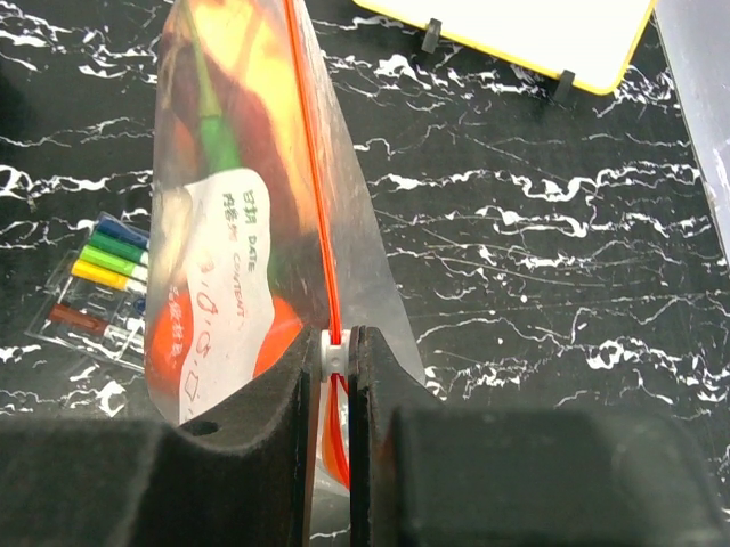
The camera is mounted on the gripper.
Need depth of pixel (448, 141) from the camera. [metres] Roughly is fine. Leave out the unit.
0.48

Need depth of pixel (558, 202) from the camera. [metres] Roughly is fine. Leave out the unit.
0.50

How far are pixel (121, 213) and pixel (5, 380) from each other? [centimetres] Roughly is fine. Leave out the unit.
15

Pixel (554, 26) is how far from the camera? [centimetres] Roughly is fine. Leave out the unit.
49

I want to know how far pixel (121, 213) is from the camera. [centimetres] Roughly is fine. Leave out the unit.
39

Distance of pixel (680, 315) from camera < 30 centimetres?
no

